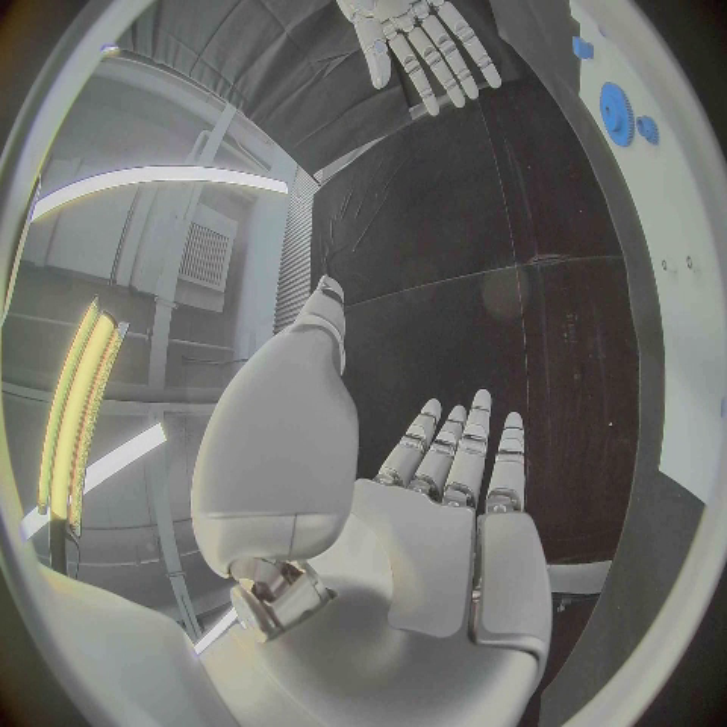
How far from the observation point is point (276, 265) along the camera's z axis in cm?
156.6

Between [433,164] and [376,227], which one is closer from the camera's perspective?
[433,164]

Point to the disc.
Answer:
(617,114)

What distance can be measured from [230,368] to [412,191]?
1614 mm

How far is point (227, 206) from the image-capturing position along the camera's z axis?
4.711ft

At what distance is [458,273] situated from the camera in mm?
641

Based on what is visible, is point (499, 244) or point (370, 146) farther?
point (370, 146)

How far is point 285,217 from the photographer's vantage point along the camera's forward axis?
1.623m

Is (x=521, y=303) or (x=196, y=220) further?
(x=196, y=220)

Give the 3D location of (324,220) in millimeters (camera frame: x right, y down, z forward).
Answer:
(-253, -727, 1164)

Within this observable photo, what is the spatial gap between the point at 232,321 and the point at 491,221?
1789 millimetres

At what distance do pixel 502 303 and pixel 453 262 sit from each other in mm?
208

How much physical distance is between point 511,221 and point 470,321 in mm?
315

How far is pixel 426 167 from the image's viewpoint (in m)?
0.711

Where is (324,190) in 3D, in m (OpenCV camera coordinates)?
(-0.270, -0.941, 1.185)

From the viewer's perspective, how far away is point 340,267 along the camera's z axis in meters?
1.038

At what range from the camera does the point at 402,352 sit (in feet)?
2.517

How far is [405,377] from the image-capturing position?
2.468 ft
